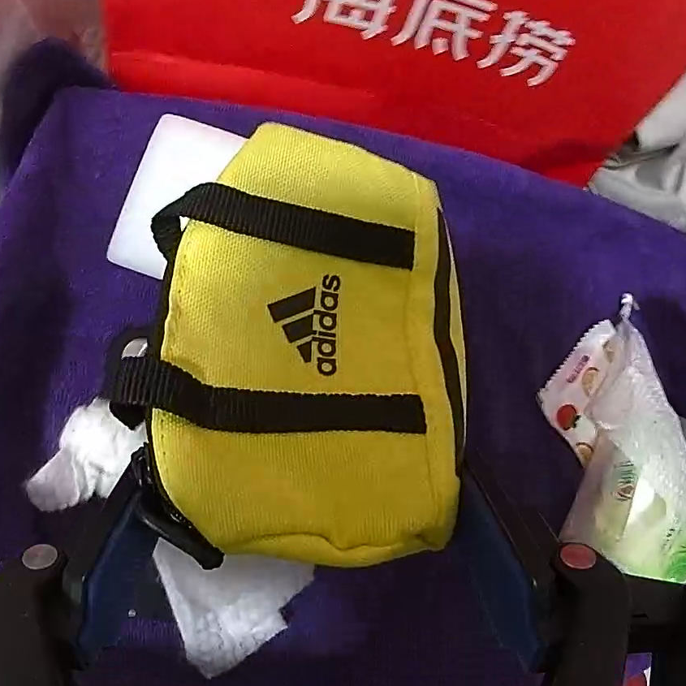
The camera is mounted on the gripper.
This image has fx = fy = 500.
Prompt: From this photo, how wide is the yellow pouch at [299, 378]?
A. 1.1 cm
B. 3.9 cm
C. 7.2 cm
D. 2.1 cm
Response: C

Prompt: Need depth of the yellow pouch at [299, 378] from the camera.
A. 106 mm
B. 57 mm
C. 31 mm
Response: A

